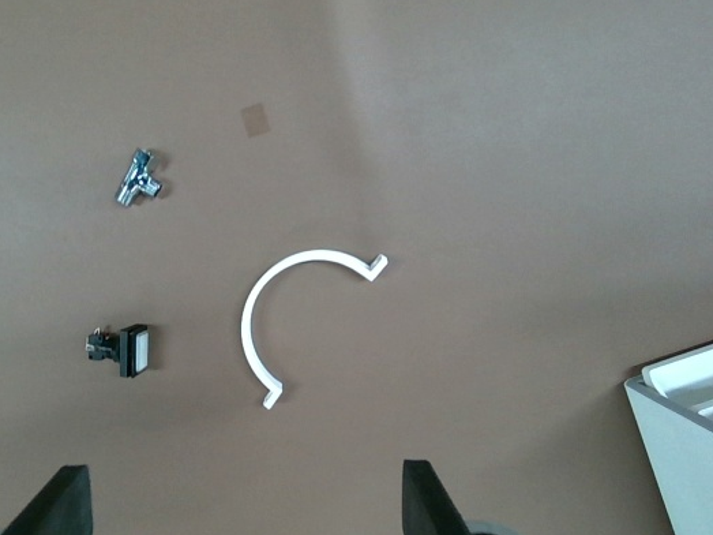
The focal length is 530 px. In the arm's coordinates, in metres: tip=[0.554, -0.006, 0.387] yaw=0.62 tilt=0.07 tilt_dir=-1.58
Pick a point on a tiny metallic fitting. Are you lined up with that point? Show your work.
Tiny metallic fitting: pixel (137, 178)
Where the gripper would land: (288, 278)
Gap right in the picture ≈ -0.152 m
Gap up in the picture ≈ 0.106 m
Picture right, in the arm's axes = (cos(yaw), sin(yaw)) = (cos(0.62), sin(0.62)) = (0.814, 0.581)
Picture up, in the arm's axes = (-sin(yaw), cos(yaw)) = (-0.581, 0.814)
Move = gap right * picture right + gap up * picture up = -0.152 * (0.814, 0.581) + 0.106 * (-0.581, 0.814) = (-0.185, -0.002) m
Target = tip + move = (0.554, -0.006) + (-0.185, -0.002) = (0.369, -0.008) m
Length of the move = sqrt((-0.185)^2 + (-0.002)^2) = 0.185 m
Lined up (within 0.02 m)? 0.185 >= 0.02, so no
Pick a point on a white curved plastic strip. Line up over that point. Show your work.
White curved plastic strip: pixel (248, 320)
Where the gripper would land: (288, 278)
Gap right in the picture ≈ -0.040 m
Gap up in the picture ≈ -0.041 m
Picture right, in the arm's axes = (cos(yaw), sin(yaw)) = (cos(0.62), sin(0.62)) = (0.814, 0.581)
Picture up, in the arm's axes = (-sin(yaw), cos(yaw)) = (-0.581, 0.814)
Move = gap right * picture right + gap up * picture up = -0.040 * (0.814, 0.581) + (-0.041) * (-0.581, 0.814) = (-0.009, -0.057) m
Target = tip + move = (0.554, -0.006) + (-0.009, -0.057) = (0.545, -0.063) m
Length of the move = sqrt((-0.009)^2 + (-0.057)^2) = 0.058 m
Lined up already (within 0.02 m)? 0.058 >= 0.02, so no
